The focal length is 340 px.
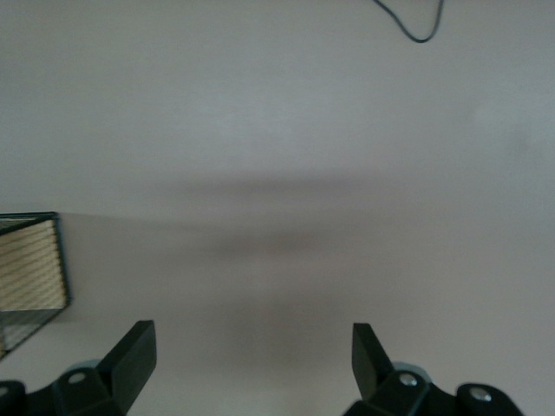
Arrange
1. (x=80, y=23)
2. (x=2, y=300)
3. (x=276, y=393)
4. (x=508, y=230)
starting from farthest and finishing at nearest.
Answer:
1. (x=276, y=393)
2. (x=508, y=230)
3. (x=2, y=300)
4. (x=80, y=23)

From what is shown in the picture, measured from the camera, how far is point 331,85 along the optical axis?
518 mm

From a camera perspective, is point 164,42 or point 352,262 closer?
point 164,42

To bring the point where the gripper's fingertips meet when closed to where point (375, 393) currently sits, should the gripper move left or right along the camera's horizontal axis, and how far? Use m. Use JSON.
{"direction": "right", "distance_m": 0.040}

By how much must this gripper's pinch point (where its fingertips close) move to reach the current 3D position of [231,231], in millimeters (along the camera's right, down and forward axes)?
(-69, -23, 391)

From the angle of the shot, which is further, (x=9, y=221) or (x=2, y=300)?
(x=2, y=300)

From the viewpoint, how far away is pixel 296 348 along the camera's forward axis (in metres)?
0.60

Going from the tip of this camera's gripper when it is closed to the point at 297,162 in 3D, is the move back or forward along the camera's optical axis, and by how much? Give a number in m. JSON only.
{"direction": "forward", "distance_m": 0.374}

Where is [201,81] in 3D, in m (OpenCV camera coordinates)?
(-0.119, -0.196, 0.509)

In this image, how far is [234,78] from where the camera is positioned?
0.51 meters

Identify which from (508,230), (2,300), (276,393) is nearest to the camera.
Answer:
(2,300)

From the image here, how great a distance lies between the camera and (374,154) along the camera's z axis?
0.54 m

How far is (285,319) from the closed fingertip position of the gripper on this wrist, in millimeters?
446

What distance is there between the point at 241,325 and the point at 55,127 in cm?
43.9

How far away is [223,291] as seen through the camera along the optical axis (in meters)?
0.57

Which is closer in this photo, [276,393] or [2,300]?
[2,300]

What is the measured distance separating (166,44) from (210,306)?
0.42 meters

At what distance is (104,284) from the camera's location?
0.56m

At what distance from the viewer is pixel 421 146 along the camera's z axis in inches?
21.34

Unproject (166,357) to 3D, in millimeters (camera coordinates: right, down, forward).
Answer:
(-202, 264, 594)

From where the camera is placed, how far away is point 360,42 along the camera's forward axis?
0.51 metres

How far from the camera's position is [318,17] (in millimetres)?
500

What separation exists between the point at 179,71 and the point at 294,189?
0.826 ft

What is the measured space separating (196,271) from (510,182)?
55.0 cm

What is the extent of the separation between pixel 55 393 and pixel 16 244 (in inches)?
20.28

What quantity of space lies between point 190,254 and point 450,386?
0.54m

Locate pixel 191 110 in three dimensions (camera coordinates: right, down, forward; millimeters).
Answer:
(-137, -153, 517)
